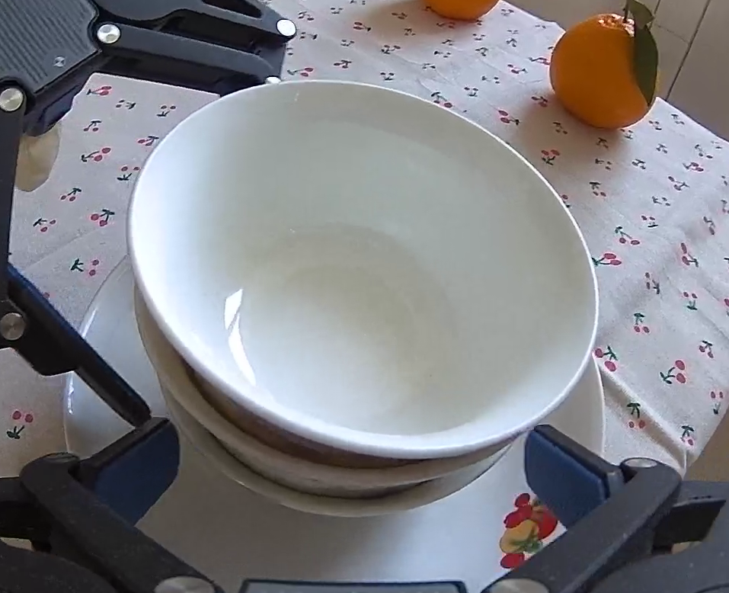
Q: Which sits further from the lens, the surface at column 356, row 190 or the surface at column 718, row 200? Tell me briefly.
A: That's the surface at column 718, row 200.
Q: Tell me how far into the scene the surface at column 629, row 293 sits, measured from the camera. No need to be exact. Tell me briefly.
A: Estimated at 28 cm.
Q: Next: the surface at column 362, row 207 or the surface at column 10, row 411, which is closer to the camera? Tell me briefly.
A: I'd say the surface at column 362, row 207.
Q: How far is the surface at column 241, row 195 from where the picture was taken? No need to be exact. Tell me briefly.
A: I'd estimate 14 cm.
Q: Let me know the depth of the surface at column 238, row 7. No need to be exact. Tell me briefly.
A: It's roughly 19 cm from the lens.
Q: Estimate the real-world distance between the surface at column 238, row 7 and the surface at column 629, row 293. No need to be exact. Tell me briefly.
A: Roughly 23 cm.
